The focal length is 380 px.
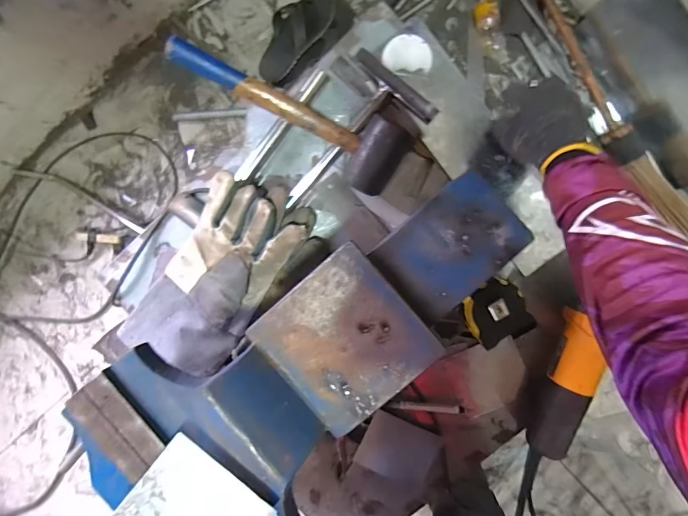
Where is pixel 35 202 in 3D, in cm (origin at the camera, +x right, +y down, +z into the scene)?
(-93.9, -16.8, 116.2)

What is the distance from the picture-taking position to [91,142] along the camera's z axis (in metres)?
1.152

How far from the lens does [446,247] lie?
40.0cm

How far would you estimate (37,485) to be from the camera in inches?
49.17

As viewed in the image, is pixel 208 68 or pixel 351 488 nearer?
pixel 208 68

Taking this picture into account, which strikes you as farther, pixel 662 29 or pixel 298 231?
pixel 662 29

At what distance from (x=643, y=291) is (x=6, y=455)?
1746 millimetres

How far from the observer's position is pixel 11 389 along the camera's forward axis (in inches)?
47.51

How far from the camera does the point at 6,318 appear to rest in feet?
3.893

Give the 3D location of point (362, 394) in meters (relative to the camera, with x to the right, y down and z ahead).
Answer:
(0.019, 0.142, 0.398)

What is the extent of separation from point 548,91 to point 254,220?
1.305 ft

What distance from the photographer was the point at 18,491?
1254 mm

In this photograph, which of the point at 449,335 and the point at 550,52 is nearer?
the point at 449,335

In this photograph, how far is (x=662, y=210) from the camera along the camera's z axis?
962 mm

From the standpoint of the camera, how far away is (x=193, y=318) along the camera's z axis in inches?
22.24

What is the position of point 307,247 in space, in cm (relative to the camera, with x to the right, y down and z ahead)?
(-5.3, -1.5, 55.2)

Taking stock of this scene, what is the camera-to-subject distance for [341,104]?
55.8 centimetres

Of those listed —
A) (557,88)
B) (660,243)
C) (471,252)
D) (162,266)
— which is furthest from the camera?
(162,266)

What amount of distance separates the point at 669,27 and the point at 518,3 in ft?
1.304

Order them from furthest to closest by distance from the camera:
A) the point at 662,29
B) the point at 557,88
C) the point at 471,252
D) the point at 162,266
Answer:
the point at 662,29
the point at 162,266
the point at 557,88
the point at 471,252

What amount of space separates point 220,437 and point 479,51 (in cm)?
108.2

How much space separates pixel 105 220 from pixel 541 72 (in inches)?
51.17

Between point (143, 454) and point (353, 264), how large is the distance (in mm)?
257
